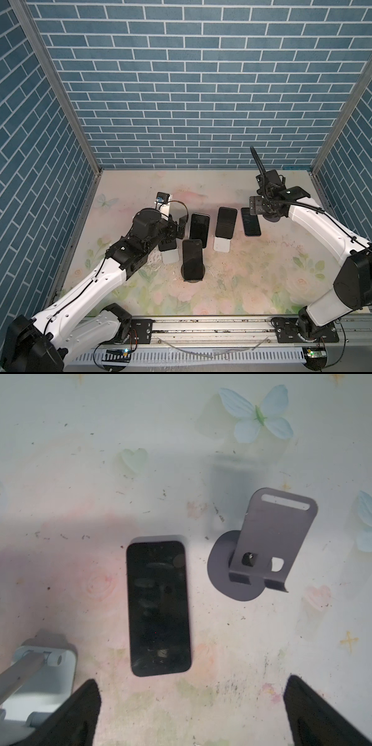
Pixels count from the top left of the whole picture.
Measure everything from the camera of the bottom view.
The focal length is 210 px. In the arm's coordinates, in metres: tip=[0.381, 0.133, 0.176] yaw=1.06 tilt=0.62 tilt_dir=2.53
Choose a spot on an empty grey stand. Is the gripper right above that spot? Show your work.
Empty grey stand: pixel (263, 548)
Where the gripper would land: (178, 636)
Gap right in the image ≈ 0.079 m
Gap up in the image ≈ 0.084 m
Image right, in the arm's axes = (cos(yaw), sin(yaw)) = (cos(1.06), sin(1.06)) = (0.489, 0.872)
Image up, in the arm's axes = (-sin(yaw), cos(yaw)) = (-0.872, 0.489)
Move = gap right × image right + gap up × image up = 0.079 × (0.489, 0.872) + 0.084 × (-0.872, 0.489) = (-0.035, 0.110) m
Target = tip + move = (0.381, 0.133) + (-0.035, 0.110) = (0.346, 0.243) m
Length of the move = √((-0.035)² + 0.110²) = 0.115 m
Lined up (within 0.02 m)? 0.115 ≥ 0.02, so no
